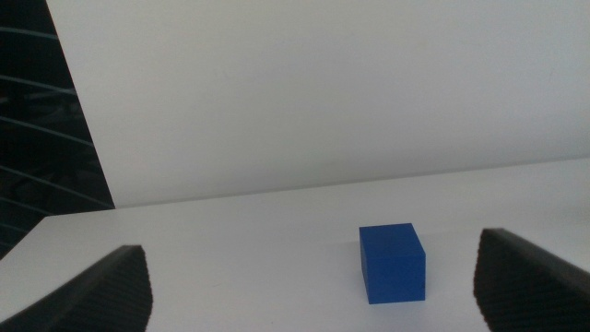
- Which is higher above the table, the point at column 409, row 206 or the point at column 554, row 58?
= point at column 554, row 58
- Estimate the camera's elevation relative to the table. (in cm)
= 27.1
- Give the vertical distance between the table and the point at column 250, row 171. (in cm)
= 1.5
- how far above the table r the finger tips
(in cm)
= 19.6
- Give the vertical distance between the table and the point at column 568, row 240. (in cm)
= 0.0
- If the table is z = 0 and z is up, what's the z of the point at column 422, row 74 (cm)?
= 13.3
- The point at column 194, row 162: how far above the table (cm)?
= 4.1
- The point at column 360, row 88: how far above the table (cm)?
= 12.4
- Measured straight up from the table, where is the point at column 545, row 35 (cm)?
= 16.7
